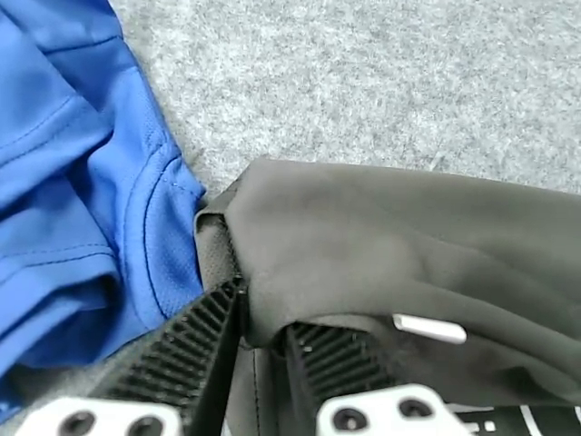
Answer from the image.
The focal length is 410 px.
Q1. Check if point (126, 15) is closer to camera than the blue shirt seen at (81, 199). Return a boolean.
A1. False

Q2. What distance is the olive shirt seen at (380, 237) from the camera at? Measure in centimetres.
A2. 13.5 centimetres.

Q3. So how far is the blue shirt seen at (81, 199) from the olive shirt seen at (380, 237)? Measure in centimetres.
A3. 11.2 centimetres.

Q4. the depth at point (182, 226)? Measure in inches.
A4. 5.8 inches.

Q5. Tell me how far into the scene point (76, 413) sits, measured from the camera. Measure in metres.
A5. 0.070 metres.

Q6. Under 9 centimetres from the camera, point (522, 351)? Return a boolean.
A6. False

